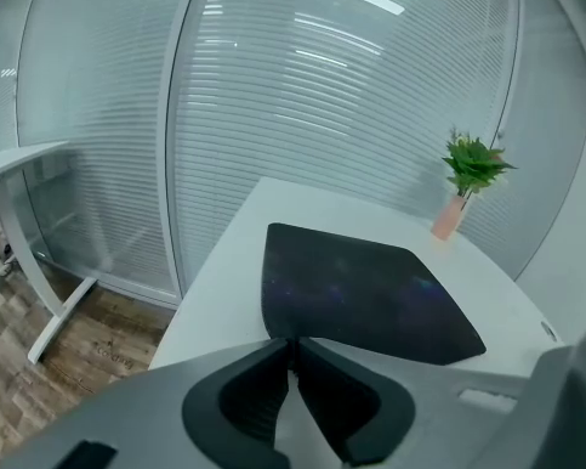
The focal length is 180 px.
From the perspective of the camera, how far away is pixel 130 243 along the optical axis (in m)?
0.683

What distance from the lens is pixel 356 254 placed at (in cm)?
24.8

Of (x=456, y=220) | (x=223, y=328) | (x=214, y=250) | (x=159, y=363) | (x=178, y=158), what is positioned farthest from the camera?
(x=178, y=158)

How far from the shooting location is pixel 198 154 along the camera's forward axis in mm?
518

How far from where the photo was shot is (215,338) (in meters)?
0.120

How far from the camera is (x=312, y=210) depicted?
384 mm

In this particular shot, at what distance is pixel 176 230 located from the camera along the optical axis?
0.651 m

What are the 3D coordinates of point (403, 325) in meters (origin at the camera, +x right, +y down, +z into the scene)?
(0.110, 0.089, 0.154)

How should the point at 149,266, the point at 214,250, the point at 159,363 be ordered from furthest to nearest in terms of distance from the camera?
the point at 149,266
the point at 214,250
the point at 159,363

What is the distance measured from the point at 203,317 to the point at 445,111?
795 millimetres

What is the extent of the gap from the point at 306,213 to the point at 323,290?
0.211 metres

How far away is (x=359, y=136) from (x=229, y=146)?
0.386 meters

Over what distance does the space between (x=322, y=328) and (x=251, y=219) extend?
0.670 feet

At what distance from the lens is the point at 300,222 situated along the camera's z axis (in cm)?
32.0

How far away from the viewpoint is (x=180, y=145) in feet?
1.640

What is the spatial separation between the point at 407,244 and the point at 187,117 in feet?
2.229

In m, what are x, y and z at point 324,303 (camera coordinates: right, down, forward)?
(0.029, 0.064, 0.162)

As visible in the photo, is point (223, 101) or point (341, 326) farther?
point (223, 101)

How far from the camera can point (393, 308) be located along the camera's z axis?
17.2 centimetres

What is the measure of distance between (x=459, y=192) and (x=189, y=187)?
825 millimetres

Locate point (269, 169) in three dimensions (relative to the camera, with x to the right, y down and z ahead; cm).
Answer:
(-7.0, -20.0, 54.6)

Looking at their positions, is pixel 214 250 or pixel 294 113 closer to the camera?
pixel 214 250

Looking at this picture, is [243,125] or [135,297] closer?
[243,125]
